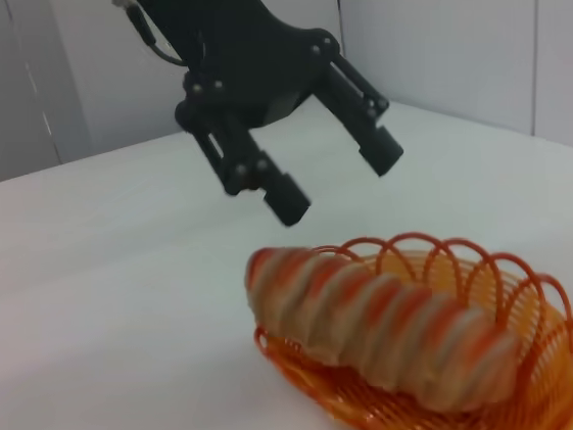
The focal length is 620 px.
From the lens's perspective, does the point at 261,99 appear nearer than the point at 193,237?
Yes

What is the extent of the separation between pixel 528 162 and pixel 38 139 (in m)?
0.78

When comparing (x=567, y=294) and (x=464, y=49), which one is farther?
(x=464, y=49)

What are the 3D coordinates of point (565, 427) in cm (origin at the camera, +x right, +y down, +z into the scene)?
(12.3, 9.4, 26.9)

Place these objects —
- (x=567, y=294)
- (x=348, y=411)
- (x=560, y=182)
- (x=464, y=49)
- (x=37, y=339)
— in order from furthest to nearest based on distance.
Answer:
1. (x=464, y=49)
2. (x=560, y=182)
3. (x=37, y=339)
4. (x=567, y=294)
5. (x=348, y=411)

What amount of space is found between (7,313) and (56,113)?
1.879 ft

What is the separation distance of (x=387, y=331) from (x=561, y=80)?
428 millimetres

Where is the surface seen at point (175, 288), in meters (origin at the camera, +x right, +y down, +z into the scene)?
(-0.086, 0.057, 0.480)

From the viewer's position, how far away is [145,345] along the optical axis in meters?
0.41

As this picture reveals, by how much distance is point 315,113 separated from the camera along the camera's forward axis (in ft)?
2.95

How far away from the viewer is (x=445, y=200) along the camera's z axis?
0.55 meters

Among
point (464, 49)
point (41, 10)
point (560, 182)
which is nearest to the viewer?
point (560, 182)

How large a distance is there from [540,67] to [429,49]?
7.40 inches

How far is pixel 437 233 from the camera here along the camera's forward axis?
1.619 ft

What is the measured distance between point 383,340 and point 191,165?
0.52m

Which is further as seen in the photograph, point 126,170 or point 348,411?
point 126,170

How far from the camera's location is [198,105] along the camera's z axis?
0.30 meters

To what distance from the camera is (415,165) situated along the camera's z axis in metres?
0.64

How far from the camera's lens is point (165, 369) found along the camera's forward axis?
0.39 meters

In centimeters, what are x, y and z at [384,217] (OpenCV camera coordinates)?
(8.6, 0.2, 53.6)

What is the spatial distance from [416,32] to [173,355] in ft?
1.86

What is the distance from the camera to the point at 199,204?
63.7 cm

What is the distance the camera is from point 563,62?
0.59m
